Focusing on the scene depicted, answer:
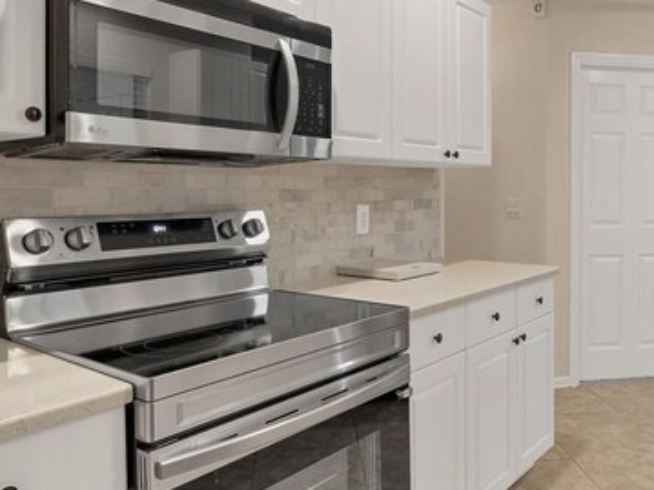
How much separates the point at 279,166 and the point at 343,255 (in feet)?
1.62

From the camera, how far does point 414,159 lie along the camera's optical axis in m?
2.43

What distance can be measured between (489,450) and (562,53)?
2.63 metres

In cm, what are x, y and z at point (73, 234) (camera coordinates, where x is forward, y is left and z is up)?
(170, 63, 3)

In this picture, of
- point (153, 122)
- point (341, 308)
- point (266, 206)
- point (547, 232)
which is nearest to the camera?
point (153, 122)

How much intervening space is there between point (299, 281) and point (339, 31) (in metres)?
0.91

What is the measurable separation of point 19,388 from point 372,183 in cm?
179

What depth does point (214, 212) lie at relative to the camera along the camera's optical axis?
6.79ft

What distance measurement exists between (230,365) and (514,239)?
298 centimetres

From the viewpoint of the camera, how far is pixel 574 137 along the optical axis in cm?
383

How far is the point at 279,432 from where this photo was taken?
1439mm

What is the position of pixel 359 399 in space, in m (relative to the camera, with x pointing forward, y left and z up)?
(1.65, -0.09, -0.39)

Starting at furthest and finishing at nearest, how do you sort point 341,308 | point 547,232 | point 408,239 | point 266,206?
point 547,232, point 408,239, point 266,206, point 341,308

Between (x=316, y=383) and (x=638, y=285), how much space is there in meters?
3.20

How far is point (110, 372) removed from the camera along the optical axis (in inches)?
50.4

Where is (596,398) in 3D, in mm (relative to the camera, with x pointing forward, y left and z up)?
(3692, -1618, -919)

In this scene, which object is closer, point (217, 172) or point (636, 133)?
point (217, 172)

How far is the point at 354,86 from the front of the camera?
2.15m

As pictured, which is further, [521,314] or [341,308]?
[521,314]

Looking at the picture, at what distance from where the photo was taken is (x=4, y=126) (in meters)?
1.34

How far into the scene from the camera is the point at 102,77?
4.68 ft

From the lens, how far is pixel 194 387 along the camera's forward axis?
1278mm

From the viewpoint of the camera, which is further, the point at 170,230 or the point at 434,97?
the point at 434,97
